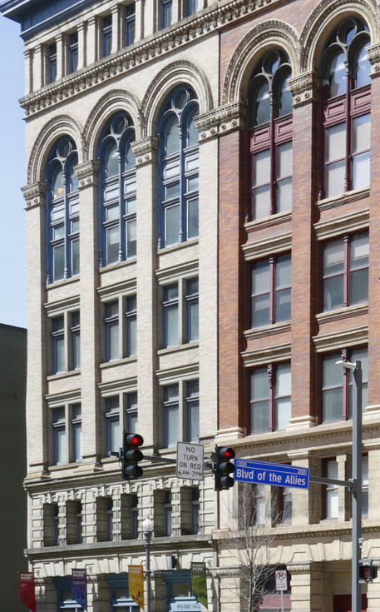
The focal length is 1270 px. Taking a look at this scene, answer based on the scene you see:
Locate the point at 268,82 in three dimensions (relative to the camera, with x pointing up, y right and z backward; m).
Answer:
(9.39, 3.28, -53.09)

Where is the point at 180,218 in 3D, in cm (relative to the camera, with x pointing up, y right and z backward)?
(389, -44, -5638)

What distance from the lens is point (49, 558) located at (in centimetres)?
6095

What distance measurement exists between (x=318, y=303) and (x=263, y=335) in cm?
320

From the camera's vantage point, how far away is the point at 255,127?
53325 mm

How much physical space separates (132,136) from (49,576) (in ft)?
70.1

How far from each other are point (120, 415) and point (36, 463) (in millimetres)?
6668

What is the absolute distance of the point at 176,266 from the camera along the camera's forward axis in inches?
2205

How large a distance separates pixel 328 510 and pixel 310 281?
8.73 m

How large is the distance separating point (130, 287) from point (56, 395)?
7.31 m

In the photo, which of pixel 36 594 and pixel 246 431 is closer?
pixel 246 431

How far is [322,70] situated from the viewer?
50641 mm

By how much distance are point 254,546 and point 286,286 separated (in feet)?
33.9

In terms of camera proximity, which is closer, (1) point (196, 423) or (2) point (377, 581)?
(2) point (377, 581)

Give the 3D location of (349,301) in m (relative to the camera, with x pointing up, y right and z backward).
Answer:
(0.16, 6.05, -48.31)

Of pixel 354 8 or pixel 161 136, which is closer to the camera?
pixel 354 8

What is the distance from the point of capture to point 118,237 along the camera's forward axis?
5949cm

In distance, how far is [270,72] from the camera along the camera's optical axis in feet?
174

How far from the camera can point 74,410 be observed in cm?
6146

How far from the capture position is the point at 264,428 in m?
51.2

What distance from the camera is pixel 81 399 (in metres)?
60.5
